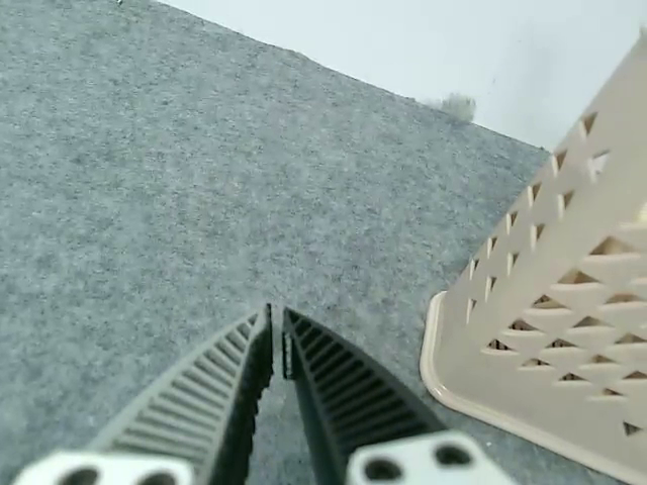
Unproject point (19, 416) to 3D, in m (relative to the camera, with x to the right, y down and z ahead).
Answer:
(-0.117, 0.067, 0.177)

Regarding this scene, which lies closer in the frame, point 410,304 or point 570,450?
point 570,450

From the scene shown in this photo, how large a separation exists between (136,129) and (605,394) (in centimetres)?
29.2

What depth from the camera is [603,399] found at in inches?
7.53

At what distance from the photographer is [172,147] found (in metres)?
0.293

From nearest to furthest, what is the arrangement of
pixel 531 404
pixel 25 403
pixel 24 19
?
1. pixel 25 403
2. pixel 531 404
3. pixel 24 19

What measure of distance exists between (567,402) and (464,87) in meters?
0.275

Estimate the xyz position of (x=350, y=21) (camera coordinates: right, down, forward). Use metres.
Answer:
(0.023, -0.180, 0.372)

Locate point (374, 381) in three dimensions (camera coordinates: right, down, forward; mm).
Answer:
(11, 29, 97)

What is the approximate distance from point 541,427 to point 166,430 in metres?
0.198

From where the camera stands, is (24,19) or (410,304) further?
(24,19)

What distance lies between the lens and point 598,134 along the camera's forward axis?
153 millimetres

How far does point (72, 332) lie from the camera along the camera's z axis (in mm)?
202

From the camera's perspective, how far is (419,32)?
0.365 meters

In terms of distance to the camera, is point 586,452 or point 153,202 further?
point 153,202

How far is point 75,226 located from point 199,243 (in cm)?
6.3

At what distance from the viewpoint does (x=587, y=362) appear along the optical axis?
7.12 inches

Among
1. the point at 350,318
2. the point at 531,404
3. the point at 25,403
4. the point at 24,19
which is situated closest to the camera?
the point at 25,403

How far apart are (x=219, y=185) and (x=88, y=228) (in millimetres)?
78

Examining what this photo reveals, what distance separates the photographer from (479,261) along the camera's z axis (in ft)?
0.724

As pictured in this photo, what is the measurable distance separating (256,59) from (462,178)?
196 millimetres

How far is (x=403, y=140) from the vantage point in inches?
14.27

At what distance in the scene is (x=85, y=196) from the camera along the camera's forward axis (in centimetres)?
25.1
